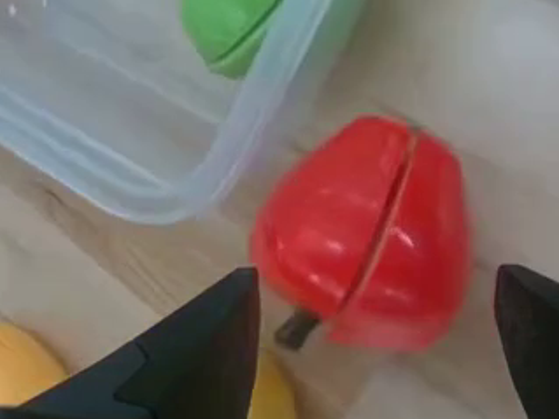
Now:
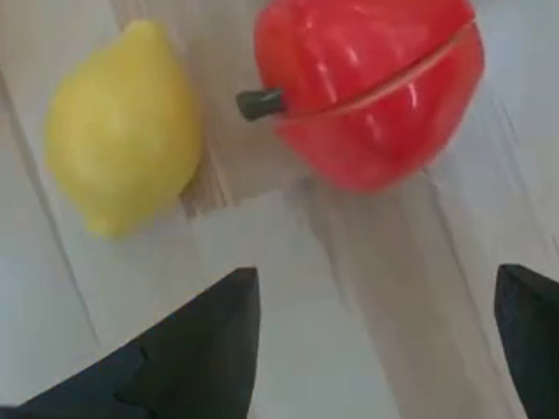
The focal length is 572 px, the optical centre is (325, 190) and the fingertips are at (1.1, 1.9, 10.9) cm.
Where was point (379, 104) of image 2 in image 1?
[382, 268]
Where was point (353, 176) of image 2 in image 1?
[413, 339]
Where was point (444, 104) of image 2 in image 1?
[440, 220]
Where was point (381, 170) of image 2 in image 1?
[432, 325]
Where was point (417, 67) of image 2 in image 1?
[392, 209]
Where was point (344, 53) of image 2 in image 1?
[325, 248]
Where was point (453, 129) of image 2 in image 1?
[466, 234]
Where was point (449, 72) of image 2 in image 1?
[426, 188]
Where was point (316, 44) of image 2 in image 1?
[296, 260]
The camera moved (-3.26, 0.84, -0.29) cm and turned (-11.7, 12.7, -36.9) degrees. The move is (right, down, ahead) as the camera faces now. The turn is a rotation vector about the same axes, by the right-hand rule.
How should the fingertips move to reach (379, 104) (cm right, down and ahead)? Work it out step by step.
Match in image 1: (382, 268)
Lens distortion: small
With the camera's turn undone = (382, 268) rotated by (11.7, -12.7, 36.9) degrees = (241, 137)
Shift in x = 241 − 379 = -138 px
Pixels from centre = 241 − 325 = -84 px
Depth = (focal length × move right − pixels from centre × move ahead) / shift = (572 × (-3.26) − (-84) × (-0.29)) / (-138) = (-1864.72 − 24.36) / (-138) = -1889.08 / (-138) = 13.7 cm
Right of the camera = (x − centre x) × depth / focal length = (379 − 325) × 13.7 / 572 = 1.3 cm
Down from the camera = (y − centre y) × depth / focal length = (104 − 190) × 13.7 / 572 = -2.1 cm
Offset = (right, down, depth) − fingertips = (1.3, -2.1, 13.7) − (1.1, 1.9, 10.9) = (0.2, -4.0, 2.8) cm
Between the fingers? no
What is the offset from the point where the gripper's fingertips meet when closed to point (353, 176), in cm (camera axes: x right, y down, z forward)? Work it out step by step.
Match in image 1: (413, 339)
Lens distortion: small
With the camera's turn undone = (413, 339) rotated by (11.7, -12.7, 36.9) degrees = (225, 210)
Shift in x = 225 − 353 = -128 px
Pixels from centre = 225 − 325 = -100 px
Depth = (focal length × move right − pixels from centre × move ahead) / shift = (572 × (-3.26) − (-100) × (-0.29)) / (-128) = (-1864.72 − 29) / (-128) = -1893.72 / (-128) = 14.8 cm
Right of the camera = (x − centre x) × depth / focal length = (353 − 325) × 14.8 / 572 = 0.7 cm
Down from the camera = (y − centre y) × depth / focal length = (176 − 190) × 14.8 / 572 = -0.4 cm
Offset = (right, down, depth) − fingertips = (0.7, -0.4, 14.8) − (1.1, 1.9, 10.9) = (-0.4, -2.3, 3.9) cm
Between the fingers? no
